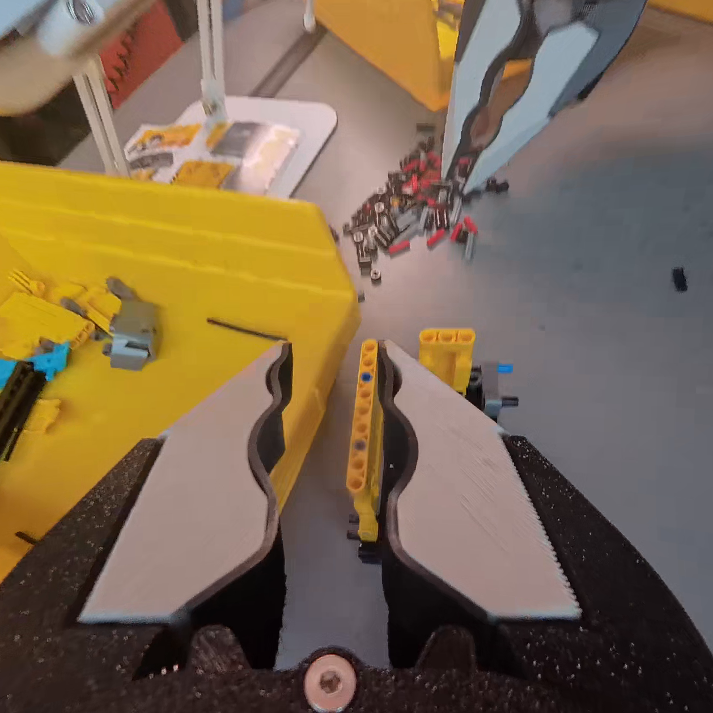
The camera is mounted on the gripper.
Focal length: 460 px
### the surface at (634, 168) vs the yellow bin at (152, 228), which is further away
surface at (634, 168)

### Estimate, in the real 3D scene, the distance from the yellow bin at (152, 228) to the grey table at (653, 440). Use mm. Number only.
305

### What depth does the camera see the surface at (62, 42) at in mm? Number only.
228

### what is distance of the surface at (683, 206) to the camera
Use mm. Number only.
328

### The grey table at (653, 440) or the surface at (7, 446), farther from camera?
surface at (7, 446)

